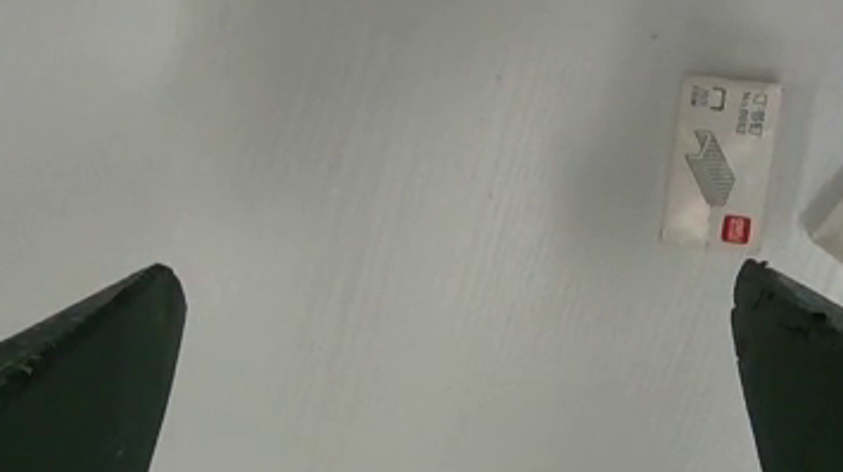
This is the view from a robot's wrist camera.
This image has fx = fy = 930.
Whats the length of the small white box at (725, 134)
Answer in millimeters. Just the number.
52
